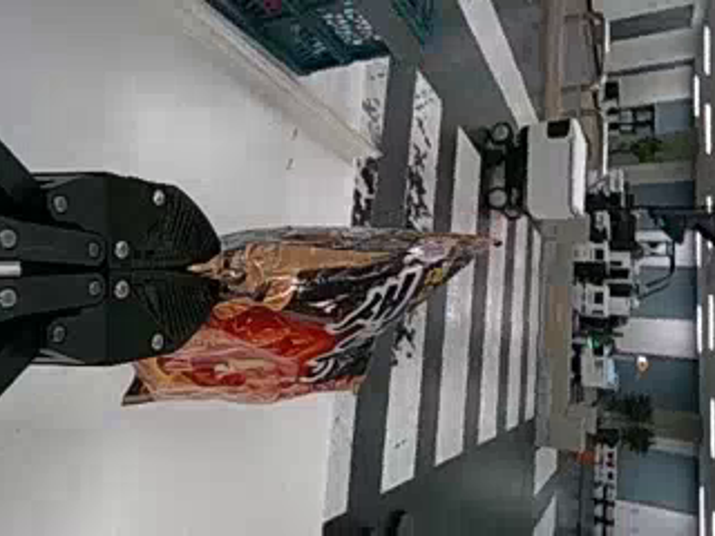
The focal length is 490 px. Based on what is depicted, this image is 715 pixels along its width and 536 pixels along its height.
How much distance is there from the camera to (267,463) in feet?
1.67

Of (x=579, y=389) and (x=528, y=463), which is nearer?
(x=528, y=463)

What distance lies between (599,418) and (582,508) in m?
2.69

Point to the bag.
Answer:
(302, 320)

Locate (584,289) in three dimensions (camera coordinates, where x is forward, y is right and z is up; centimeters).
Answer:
(844.4, 400.4, -37.5)

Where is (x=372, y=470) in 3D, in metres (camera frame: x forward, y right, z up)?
(2.289, 0.070, -0.956)

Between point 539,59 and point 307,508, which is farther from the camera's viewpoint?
point 539,59

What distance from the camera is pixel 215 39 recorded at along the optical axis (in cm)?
41.5

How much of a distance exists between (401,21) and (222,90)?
17.6 cm

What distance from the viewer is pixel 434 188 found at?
294.0 cm

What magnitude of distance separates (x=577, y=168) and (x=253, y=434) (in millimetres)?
3862

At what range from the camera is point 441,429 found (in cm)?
308.0

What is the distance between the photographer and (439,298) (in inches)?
119.38

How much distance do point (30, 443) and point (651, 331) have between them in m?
15.03

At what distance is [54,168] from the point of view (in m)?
0.33

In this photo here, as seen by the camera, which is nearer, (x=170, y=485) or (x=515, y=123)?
(x=170, y=485)

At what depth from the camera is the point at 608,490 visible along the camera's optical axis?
1258.1cm

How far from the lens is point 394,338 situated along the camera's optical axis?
2483 mm
